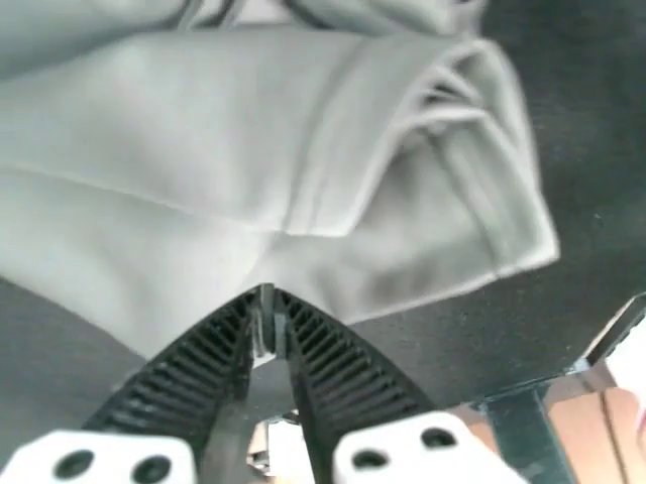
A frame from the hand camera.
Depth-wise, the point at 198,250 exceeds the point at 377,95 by 47mm.
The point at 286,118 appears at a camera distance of 134mm.
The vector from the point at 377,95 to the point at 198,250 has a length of 89mm.
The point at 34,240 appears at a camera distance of 169mm.
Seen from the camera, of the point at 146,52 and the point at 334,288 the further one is the point at 334,288.
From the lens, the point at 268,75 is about 130mm away.
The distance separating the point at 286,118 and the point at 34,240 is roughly 106mm.
